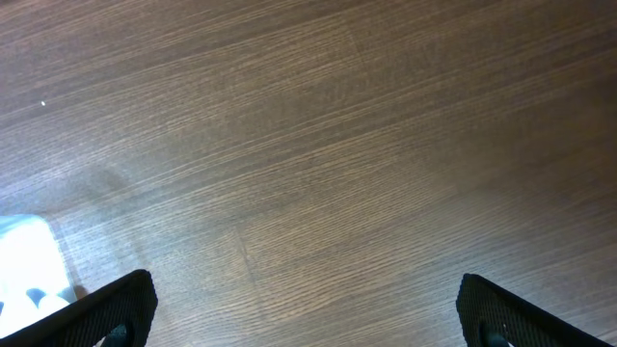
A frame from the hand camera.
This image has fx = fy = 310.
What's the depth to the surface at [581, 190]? About 29.7 cm.
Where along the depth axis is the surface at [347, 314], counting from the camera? Somewhere near 29.4 cm.
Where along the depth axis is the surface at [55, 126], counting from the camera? Roughly 30.1 cm from the viewpoint.
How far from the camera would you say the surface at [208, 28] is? 30.4 cm from the camera.
